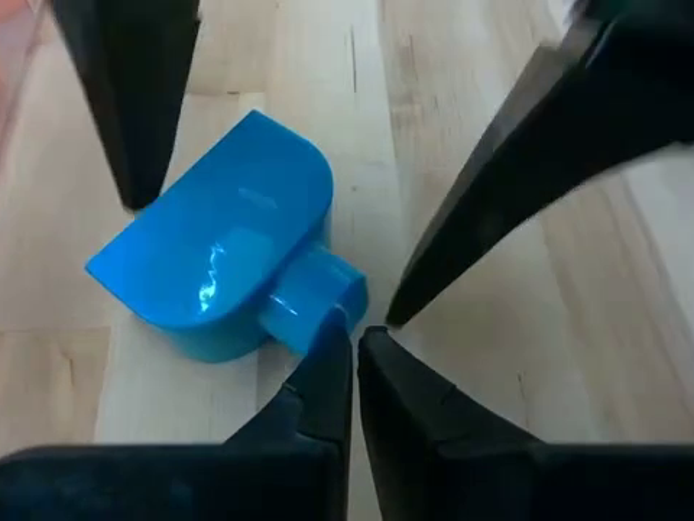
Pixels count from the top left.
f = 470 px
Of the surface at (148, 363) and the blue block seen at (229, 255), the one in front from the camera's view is the blue block seen at (229, 255).
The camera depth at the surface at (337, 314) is 11 centimeters.
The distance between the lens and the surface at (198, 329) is 10 centimeters.
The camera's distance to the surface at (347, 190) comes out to 16 centimeters.
